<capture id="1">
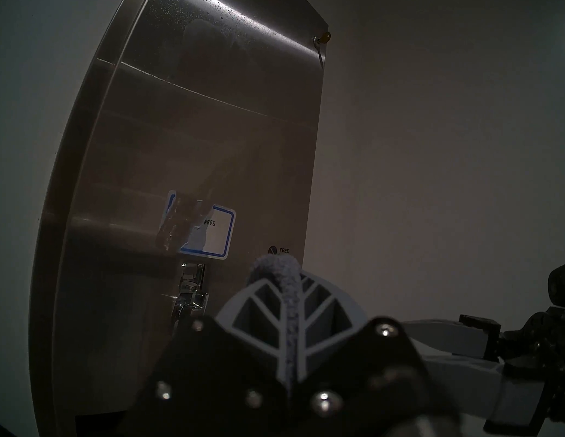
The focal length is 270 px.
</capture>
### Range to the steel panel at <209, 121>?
Approx. 28.5cm

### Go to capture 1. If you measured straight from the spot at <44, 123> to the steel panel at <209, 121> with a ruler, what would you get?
Approx. 16.3cm

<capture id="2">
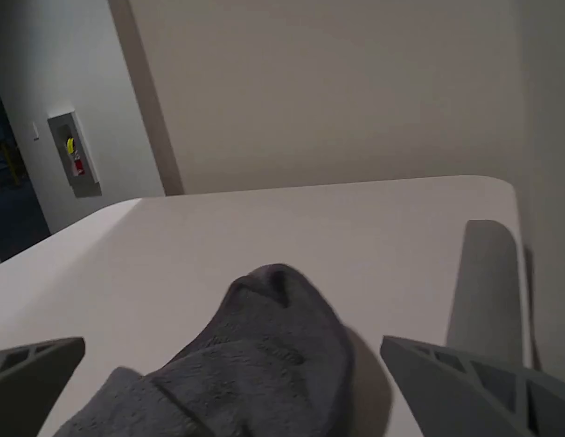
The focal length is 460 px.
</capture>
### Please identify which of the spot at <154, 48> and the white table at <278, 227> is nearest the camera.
The white table at <278, 227>

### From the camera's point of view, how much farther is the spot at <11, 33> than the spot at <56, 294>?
Approx. 245.1cm

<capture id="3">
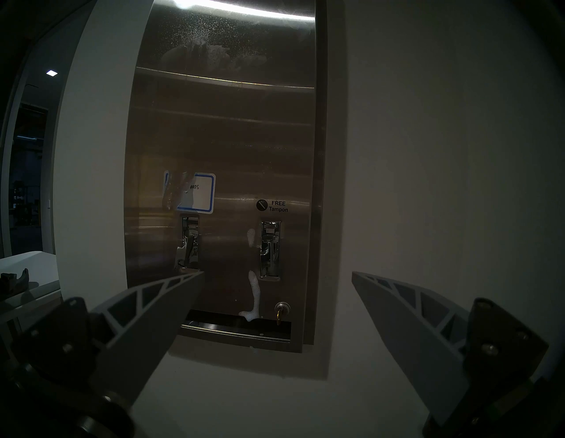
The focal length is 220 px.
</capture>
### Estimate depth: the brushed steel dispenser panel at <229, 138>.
Approx. 30.1cm

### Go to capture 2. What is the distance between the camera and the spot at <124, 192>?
Approx. 280.7cm

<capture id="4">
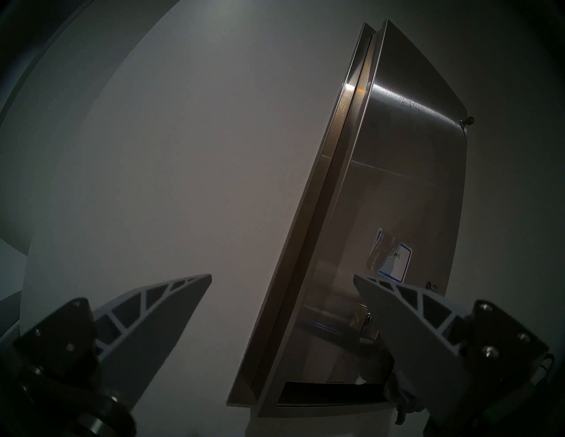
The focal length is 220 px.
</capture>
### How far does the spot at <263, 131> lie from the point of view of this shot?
Approx. 27.9cm

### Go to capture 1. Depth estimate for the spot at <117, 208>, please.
Approx. 22.2cm

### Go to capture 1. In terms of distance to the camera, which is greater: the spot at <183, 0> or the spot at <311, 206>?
The spot at <311, 206>

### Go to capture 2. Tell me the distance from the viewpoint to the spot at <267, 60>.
Approx. 48.9cm

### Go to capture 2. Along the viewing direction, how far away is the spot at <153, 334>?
Approx. 25.6cm

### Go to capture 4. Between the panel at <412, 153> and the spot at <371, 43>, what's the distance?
Approx. 24.3cm

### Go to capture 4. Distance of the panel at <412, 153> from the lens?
Approx. 32.2cm

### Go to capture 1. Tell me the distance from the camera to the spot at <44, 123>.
Approx. 21.1cm

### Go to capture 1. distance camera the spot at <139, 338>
Approx. 23.6cm

